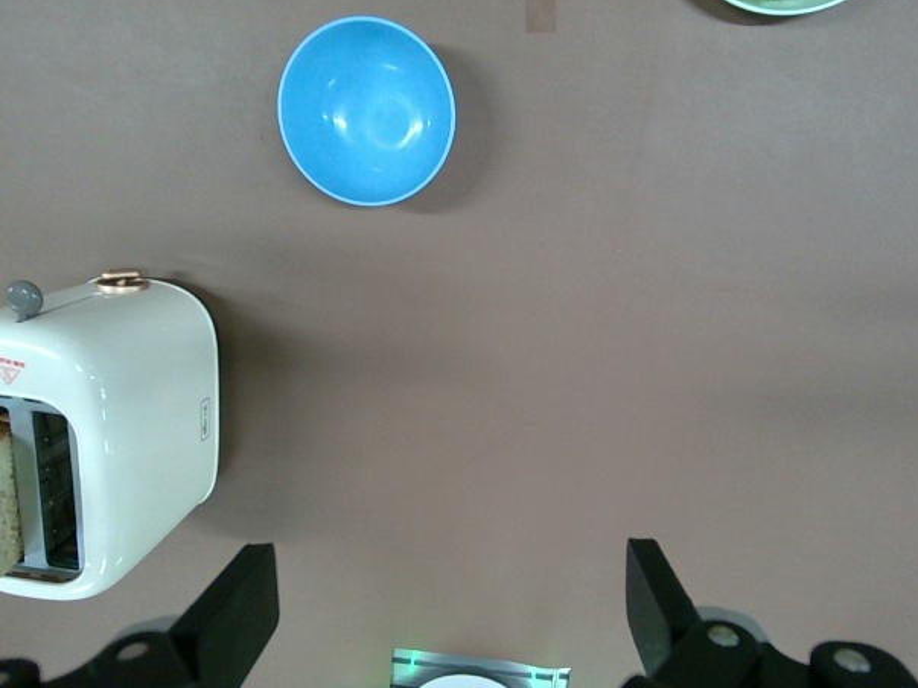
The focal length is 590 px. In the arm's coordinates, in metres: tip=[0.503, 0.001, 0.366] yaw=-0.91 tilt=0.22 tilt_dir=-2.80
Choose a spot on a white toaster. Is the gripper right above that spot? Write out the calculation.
White toaster: pixel (110, 369)
Spot straight below the gripper: (509, 275)
Gap right in the picture ≈ -0.278 m
Gap up in the picture ≈ -0.036 m
Picture right, in the arm's axes = (cos(yaw), sin(yaw)) = (cos(-0.91), sin(-0.91)) = (0.614, -0.790)
Picture up, in the arm's axes = (-sin(yaw), cos(yaw)) = (0.790, 0.614)
Move = gap right × picture right + gap up × picture up = -0.278 × (0.614, -0.790) + (-0.036) × (0.790, 0.614) = (-0.199, 0.198) m
Target = tip + move = (0.503, 0.001) + (-0.199, 0.198) = (0.304, 0.199) m
Length of the move = √((-0.199)² + 0.198²) = 0.281 m
Lined up (within 0.02 m)? 0.281 ≥ 0.02, so no
